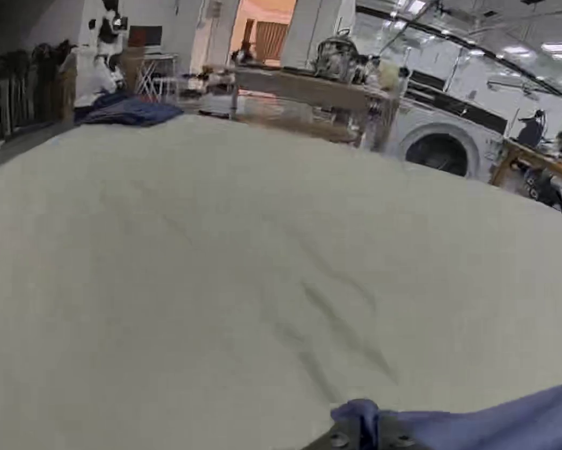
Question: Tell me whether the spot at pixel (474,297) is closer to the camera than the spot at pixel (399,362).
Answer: No.

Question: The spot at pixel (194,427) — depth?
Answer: 7.6 inches.

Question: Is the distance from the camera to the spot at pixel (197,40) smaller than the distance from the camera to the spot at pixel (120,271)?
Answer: No.

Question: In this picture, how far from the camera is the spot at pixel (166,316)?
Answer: 11.1 inches.

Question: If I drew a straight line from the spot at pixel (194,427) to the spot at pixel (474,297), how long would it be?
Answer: 15.2 inches.

